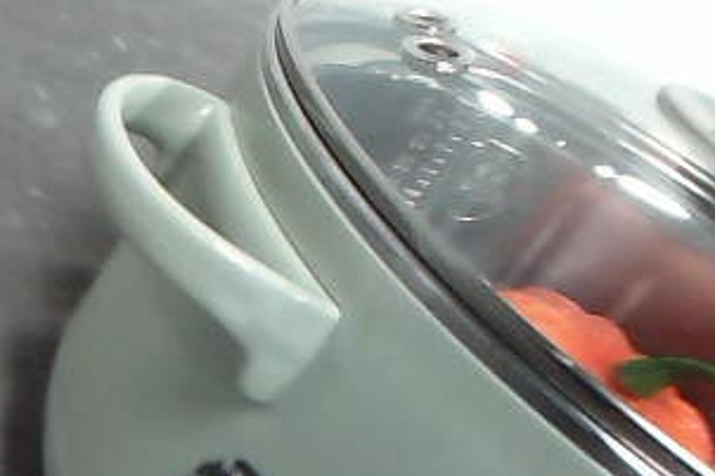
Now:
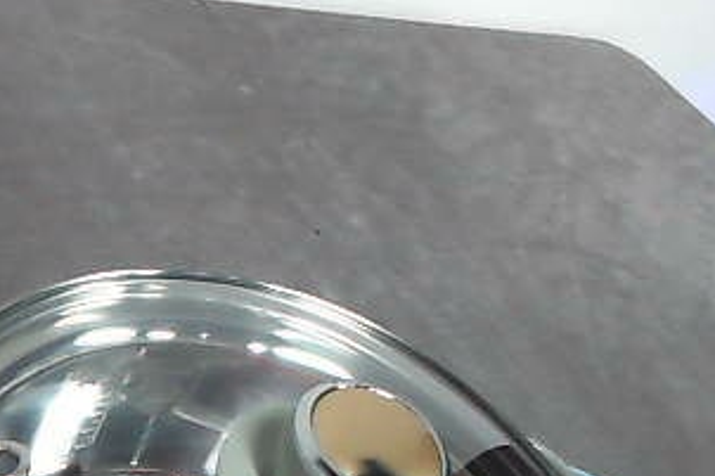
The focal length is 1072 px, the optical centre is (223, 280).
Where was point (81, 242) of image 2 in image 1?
hidden
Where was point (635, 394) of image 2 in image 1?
out of view
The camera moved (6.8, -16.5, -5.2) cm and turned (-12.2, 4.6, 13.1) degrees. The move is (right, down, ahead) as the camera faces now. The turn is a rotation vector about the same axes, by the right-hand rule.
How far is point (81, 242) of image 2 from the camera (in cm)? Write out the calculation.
Same point in image 1: hidden, so can't triangulate
Depth: about 60.4 cm
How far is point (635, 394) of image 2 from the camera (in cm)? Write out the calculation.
Same point in image 1: out of view, so can't triangulate
Depth: about 69.2 cm
